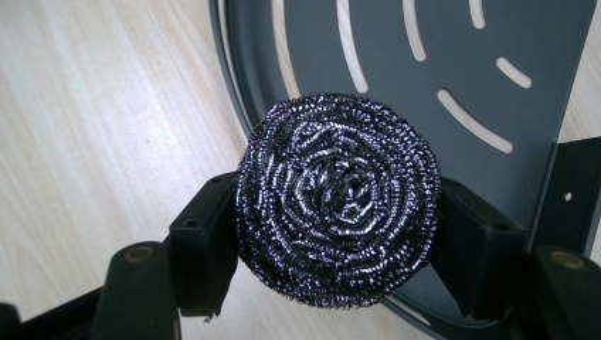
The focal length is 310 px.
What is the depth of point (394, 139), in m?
0.070
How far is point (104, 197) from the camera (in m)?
0.193
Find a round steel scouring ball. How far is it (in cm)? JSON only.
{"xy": [339, 193], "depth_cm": 6.7}
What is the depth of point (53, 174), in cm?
19.4
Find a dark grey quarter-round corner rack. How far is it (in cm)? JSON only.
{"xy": [529, 177], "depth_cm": 18.5}
